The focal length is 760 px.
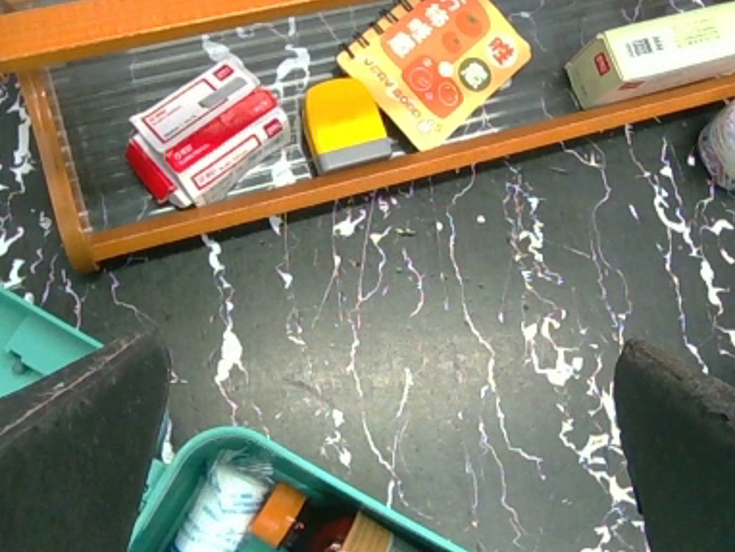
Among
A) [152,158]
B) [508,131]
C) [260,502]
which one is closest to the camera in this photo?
[260,502]

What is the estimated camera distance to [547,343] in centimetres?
44.5

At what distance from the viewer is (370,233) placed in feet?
1.459

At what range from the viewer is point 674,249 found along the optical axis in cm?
47.2

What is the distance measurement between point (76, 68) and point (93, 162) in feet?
0.197

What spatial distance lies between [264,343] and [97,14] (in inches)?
7.85

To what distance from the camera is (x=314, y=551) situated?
14.19 inches

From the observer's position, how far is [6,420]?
10.0cm

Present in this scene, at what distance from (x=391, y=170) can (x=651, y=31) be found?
0.177 meters

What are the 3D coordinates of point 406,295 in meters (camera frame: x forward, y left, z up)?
(0.439, -0.023, -0.011)

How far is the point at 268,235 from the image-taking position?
0.436 metres

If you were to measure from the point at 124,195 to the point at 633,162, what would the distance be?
1.036 ft

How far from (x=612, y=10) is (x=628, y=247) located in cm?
16.9

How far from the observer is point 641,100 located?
46.2 centimetres

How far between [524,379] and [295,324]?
136 mm

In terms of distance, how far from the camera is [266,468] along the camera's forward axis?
37.5cm

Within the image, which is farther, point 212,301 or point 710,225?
point 710,225

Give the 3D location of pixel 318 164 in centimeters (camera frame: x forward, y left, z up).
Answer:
(42.9, 2.7, 6.3)

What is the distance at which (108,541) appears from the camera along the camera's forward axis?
0.405 ft

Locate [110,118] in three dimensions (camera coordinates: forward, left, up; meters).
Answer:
(0.436, 0.147, 0.091)

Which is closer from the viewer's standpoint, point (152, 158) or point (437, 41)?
point (152, 158)

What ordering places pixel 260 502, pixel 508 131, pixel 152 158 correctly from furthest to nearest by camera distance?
1. pixel 508 131
2. pixel 152 158
3. pixel 260 502

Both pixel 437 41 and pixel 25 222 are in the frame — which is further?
pixel 437 41
